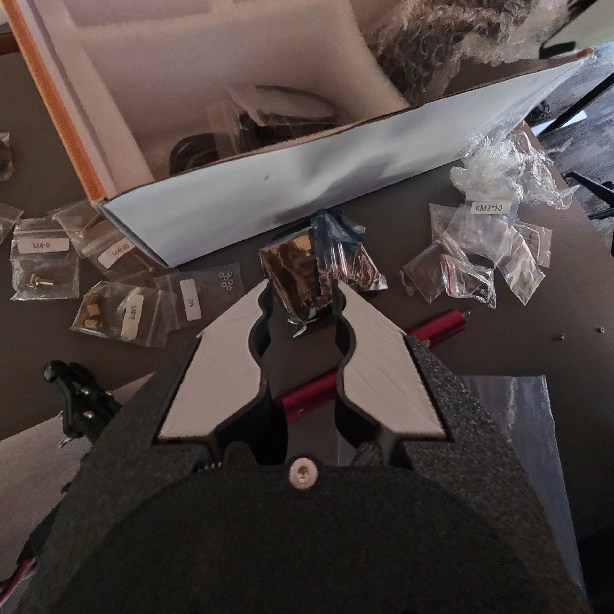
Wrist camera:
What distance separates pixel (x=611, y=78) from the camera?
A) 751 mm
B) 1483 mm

B) 1483 mm

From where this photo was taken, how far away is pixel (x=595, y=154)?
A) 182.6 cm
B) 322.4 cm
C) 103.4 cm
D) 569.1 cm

A) 182.6 cm

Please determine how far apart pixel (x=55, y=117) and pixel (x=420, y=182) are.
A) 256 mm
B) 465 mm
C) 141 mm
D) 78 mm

A) 256 mm

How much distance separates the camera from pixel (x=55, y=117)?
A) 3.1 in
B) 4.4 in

B) 4.4 in

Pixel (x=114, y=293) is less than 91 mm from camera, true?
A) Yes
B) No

B) No

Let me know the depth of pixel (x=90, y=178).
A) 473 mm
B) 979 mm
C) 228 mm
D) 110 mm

D) 110 mm

